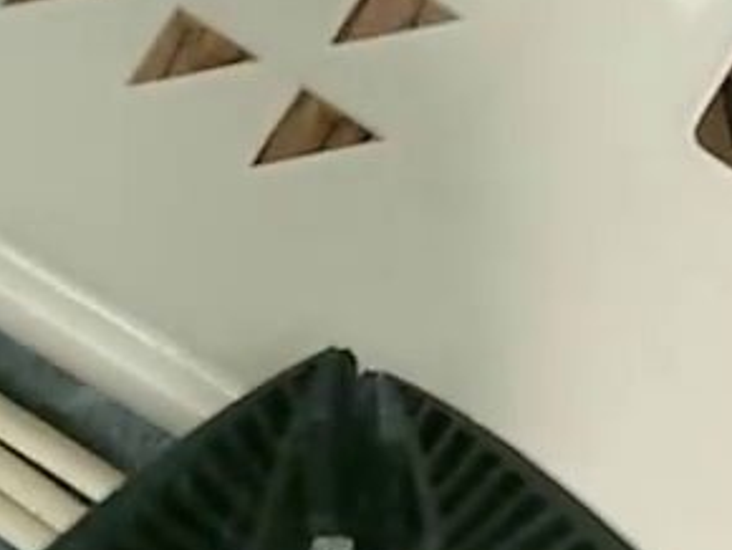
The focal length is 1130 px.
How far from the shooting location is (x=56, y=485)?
17.1cm

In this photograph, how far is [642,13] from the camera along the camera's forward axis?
15.4 centimetres

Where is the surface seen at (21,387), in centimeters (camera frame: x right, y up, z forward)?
(-4.9, -1.6, 16.9)

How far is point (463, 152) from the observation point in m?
0.154

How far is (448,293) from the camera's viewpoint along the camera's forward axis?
156 mm

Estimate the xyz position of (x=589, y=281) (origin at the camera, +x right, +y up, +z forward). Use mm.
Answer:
(31, -1, 155)

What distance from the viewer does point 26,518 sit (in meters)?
0.171

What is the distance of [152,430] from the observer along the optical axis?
162 millimetres

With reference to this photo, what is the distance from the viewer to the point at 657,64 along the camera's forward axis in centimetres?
15.4

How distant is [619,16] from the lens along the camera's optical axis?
0.503ft

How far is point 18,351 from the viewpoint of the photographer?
0.166 meters

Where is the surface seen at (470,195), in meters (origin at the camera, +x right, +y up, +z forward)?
(0.014, 0.011, 0.155)
